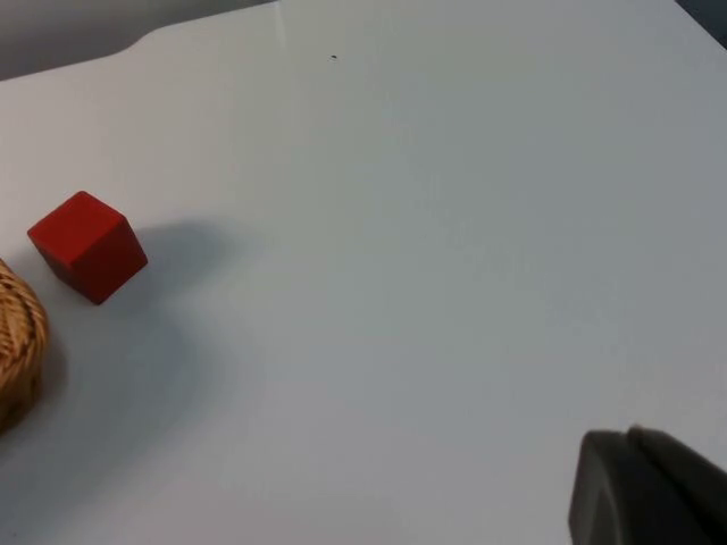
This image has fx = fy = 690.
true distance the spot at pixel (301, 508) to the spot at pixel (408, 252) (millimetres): 196
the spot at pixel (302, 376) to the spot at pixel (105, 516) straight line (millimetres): 140
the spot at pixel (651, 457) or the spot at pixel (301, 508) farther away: spot at pixel (301, 508)
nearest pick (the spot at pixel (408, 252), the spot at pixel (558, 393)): spot at pixel (558, 393)
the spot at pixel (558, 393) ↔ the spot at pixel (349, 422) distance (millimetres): 128
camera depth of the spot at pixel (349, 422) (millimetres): 423
